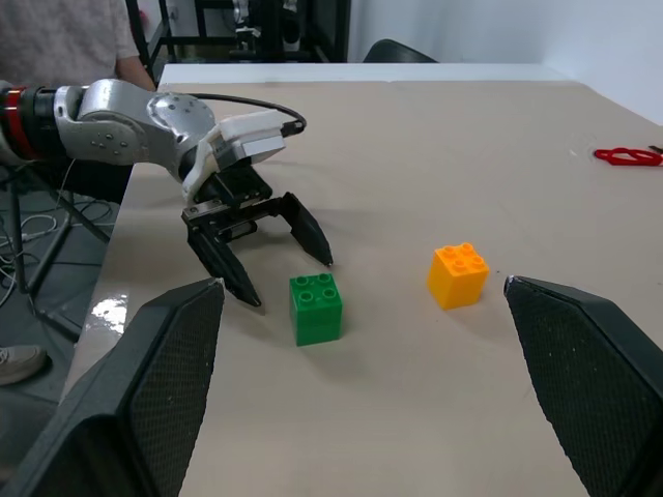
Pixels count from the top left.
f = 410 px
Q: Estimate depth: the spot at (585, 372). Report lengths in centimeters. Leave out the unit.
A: 7.1
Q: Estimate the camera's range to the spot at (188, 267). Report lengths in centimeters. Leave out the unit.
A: 33.2
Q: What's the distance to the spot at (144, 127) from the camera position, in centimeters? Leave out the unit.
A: 31.0
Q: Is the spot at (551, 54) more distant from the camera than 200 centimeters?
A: No.
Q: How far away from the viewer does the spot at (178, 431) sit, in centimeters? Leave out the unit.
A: 7.1
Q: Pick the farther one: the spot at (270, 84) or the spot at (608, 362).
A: spot at (270, 84)
